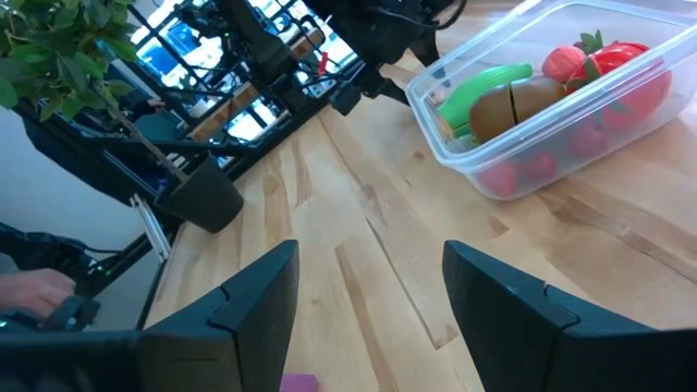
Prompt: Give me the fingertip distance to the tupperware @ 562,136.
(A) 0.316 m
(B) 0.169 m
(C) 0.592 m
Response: (B)

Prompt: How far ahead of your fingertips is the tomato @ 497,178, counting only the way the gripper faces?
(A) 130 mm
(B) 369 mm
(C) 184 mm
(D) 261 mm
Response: (A)

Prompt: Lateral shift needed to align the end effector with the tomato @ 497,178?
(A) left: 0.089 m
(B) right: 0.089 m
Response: (B)

